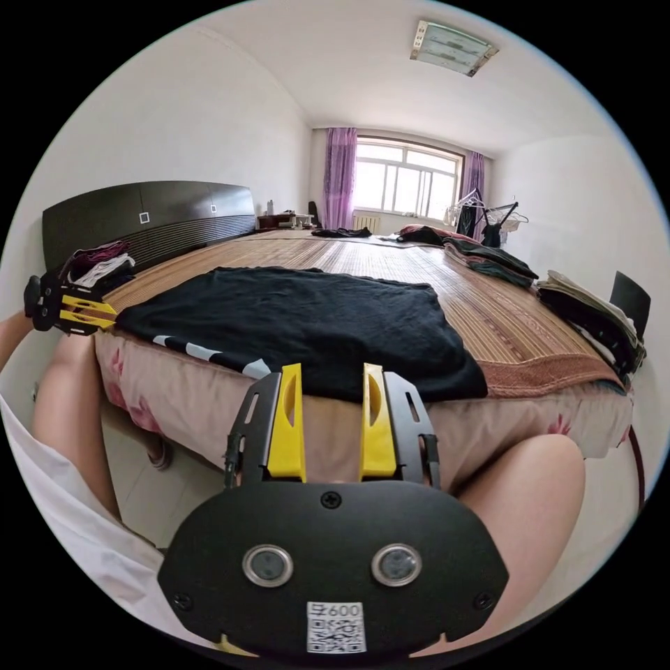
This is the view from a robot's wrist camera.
The nearer to the camera, of the spot at <272, 229> and the spot at <176, 240>, is the spot at <176, 240>.
The spot at <347, 434> and the spot at <213, 232> differ in depth, and the closer of them is the spot at <347, 434>.
Between the spot at <218, 444> and the spot at <463, 283>, the lens is nearest to the spot at <218, 444>.
As the crow flies, the spot at <347, 434> to the spot at <218, 444> is 264 mm.
In this image, the depth of the spot at <336, 410> is roughly 283 mm.
